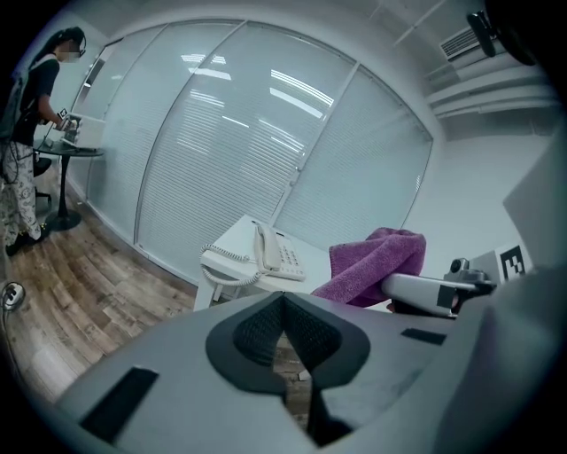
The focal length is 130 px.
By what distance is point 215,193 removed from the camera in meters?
0.84

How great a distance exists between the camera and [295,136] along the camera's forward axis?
785 mm

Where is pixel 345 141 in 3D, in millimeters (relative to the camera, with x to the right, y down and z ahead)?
(440, -609, 816)

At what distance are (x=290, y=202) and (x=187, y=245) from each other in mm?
851

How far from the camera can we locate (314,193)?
0.90 meters

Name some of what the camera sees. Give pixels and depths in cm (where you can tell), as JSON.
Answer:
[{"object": "telephone", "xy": [269, 252], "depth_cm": 38.0}, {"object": "cloth", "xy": [377, 264], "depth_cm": 11.3}, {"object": "person", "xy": [28, 141]}]

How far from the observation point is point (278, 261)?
37.9 centimetres

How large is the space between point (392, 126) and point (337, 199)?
0.85 metres

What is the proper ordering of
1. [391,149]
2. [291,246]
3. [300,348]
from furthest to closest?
[391,149], [291,246], [300,348]

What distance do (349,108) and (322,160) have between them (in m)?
0.50

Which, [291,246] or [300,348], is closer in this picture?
[300,348]

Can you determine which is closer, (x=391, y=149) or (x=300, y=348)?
(x=300, y=348)

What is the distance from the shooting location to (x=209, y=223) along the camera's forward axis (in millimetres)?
881

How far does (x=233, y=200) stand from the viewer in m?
0.86

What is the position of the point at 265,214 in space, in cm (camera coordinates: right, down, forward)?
(-13.0, -8.4, 90.3)

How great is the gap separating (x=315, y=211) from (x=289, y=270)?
2.030 feet

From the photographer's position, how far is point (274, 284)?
35.0cm

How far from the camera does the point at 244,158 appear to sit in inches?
31.39
